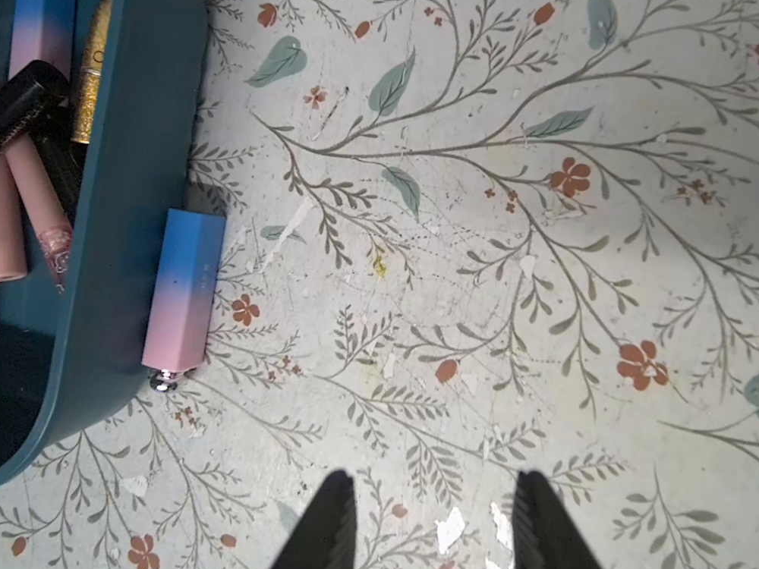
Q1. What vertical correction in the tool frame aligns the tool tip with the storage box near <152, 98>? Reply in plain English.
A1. Move 3 cm up.

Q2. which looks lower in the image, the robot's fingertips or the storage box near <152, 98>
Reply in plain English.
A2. The robot's fingertips are lower in the image.

